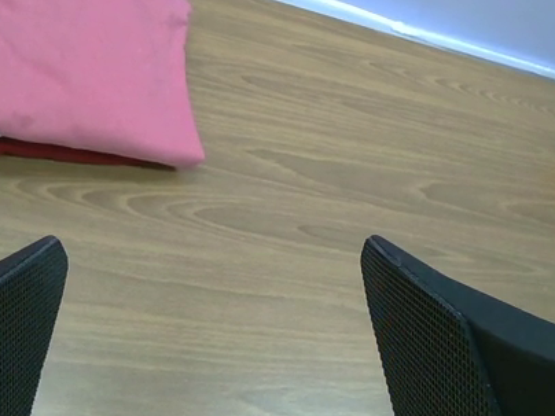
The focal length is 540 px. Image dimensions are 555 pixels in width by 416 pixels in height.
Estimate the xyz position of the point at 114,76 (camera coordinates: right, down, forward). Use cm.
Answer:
(-12.8, -10.3, 40.8)

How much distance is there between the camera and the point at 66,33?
40.1 centimetres

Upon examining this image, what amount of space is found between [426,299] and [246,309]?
0.333 m

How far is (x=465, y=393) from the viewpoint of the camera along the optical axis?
90 mm

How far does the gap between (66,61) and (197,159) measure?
0.416ft

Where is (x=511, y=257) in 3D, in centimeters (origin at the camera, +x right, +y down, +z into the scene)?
(23.7, 5.0, 56.8)

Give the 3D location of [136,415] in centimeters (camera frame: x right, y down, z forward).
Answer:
(-9.5, 14.0, 36.1)

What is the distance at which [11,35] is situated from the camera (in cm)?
38.2

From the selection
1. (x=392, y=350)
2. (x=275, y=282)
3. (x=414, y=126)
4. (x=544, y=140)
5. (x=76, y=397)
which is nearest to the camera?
(x=392, y=350)

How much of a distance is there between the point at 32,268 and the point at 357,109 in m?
0.506

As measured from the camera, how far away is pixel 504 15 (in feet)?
2.337

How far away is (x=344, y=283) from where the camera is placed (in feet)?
1.560

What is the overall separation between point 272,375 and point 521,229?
33.7 centimetres

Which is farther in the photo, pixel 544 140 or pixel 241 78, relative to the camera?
pixel 544 140

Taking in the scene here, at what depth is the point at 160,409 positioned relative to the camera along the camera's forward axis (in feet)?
1.209

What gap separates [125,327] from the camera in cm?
38.5

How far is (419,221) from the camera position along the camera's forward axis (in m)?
0.545

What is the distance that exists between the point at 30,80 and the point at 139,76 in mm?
86

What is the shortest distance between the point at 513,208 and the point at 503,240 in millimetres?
51

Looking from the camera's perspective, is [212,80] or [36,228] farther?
[212,80]

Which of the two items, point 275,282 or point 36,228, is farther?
point 275,282

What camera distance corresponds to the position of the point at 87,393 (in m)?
0.355

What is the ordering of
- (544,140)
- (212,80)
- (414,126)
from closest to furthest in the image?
(212,80)
(414,126)
(544,140)
